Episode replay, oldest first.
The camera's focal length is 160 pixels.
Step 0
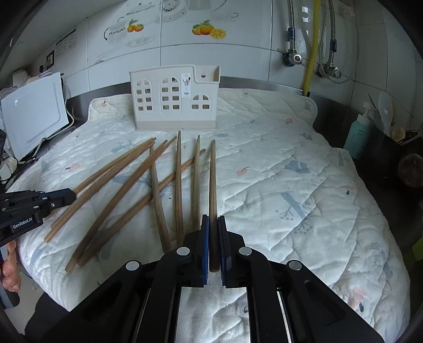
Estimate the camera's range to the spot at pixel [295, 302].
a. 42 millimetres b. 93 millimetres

a

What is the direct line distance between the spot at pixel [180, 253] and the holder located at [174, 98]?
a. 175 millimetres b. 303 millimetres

b

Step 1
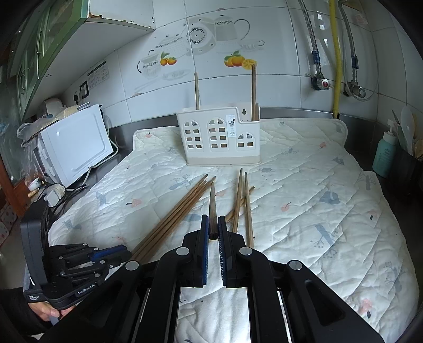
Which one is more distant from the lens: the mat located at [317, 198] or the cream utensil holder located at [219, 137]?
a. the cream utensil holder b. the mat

a

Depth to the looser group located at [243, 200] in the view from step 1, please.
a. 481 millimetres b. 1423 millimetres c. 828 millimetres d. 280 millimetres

d

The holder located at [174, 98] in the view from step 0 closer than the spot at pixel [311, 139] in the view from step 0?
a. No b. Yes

b

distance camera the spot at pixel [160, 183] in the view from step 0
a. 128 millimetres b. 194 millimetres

b

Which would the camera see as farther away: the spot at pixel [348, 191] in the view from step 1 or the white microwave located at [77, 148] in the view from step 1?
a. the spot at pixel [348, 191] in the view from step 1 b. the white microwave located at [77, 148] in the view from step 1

b

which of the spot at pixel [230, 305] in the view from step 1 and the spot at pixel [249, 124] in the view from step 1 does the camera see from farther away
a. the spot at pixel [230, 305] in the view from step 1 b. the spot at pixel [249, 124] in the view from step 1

b

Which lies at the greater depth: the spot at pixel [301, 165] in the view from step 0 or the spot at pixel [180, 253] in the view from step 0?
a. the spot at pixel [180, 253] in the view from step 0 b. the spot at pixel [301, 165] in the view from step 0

b

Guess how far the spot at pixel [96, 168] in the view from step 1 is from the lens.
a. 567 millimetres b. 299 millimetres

a

